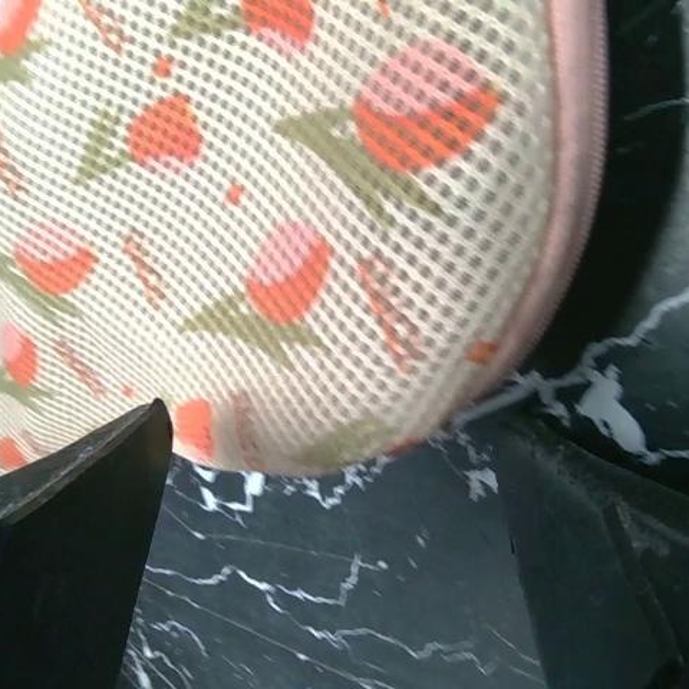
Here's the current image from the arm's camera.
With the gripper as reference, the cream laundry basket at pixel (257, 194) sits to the left.
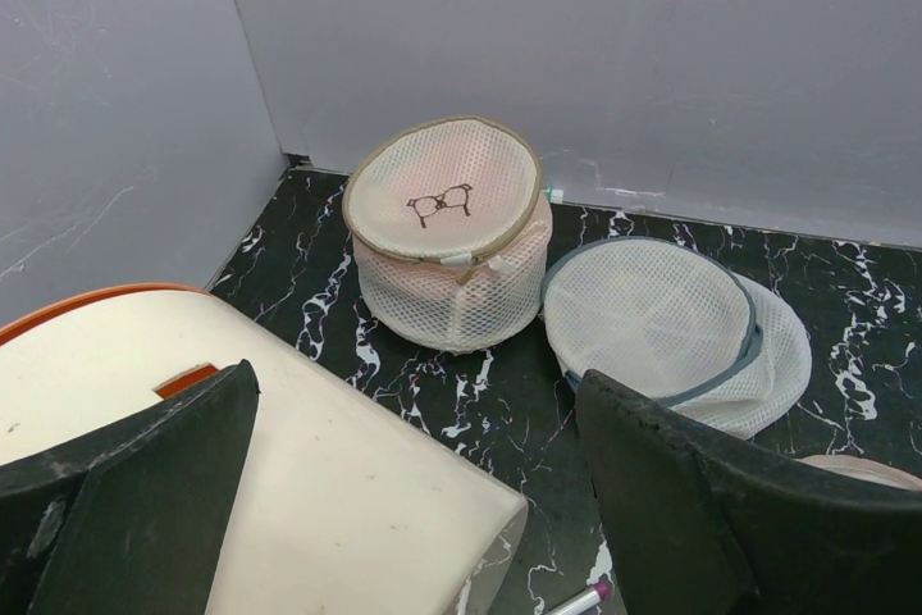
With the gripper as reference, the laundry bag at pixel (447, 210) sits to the right.
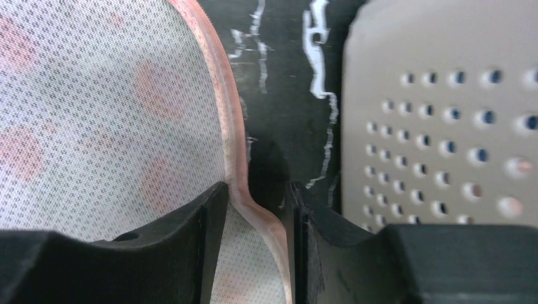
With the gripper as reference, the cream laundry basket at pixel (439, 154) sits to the right.
